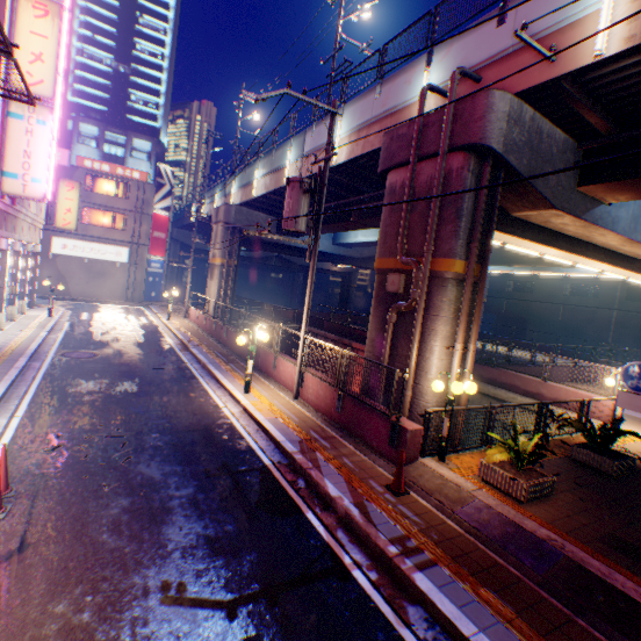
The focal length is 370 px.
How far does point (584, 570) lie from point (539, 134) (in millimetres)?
9794

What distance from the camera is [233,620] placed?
15.2 feet

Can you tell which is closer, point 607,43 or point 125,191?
point 607,43

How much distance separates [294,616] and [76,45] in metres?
73.8

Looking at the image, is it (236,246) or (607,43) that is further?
(236,246)

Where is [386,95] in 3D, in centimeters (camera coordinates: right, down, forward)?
(240, -829, 1341)

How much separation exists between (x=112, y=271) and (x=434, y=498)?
36.0 meters

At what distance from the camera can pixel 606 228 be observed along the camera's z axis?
486 inches

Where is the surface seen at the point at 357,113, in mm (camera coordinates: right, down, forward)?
(1481, -8522, 14928)

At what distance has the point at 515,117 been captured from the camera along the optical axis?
933 centimetres

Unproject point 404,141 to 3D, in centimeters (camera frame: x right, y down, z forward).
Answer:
(256, -552, 1125)

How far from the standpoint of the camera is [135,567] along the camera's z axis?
5.16 metres

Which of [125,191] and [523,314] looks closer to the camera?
[125,191]

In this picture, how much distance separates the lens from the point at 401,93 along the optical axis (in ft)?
41.7

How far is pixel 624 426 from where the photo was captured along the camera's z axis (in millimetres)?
14765

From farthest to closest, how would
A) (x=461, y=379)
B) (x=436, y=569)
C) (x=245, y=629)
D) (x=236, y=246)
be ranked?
1. (x=236, y=246)
2. (x=461, y=379)
3. (x=436, y=569)
4. (x=245, y=629)

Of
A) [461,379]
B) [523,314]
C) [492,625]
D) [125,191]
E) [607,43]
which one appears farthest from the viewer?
[523,314]

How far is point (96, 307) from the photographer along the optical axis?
30343mm

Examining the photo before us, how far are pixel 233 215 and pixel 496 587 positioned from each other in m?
26.8

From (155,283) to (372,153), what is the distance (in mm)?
30732

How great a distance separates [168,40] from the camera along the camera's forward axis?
57703mm

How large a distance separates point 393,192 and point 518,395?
1147 centimetres

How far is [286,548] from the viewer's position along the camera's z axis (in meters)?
5.98
